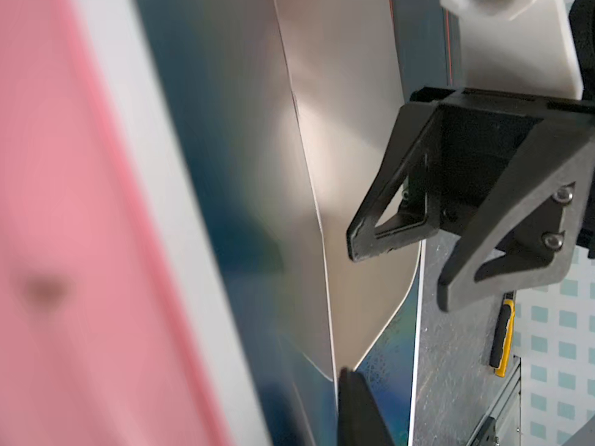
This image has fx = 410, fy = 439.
Need to know if the surface at column 274, row 413 is further from the camera than the surface at column 590, row 275. Yes or no?
Answer: no
What depth would a depth sensor at the camera report for the surface at column 490, row 178? Reply in plain English.
Answer: It's 200mm away.
Depth to the surface at column 583, row 328, please. Reply in plain English.
Answer: Approximately 757mm.
Between the surface at column 274, row 413 and the surface at column 463, row 288, how far is it? Reply in plain English.
Answer: I'd say 93mm.
which one closer to camera, the surface at column 249, row 386 or the surface at column 537, row 61? Reply in plain English.
Answer: Looks like the surface at column 537, row 61.
What is the depth value of the surface at column 463, row 288? Reply in plain English.
Answer: I'd estimate 159mm.
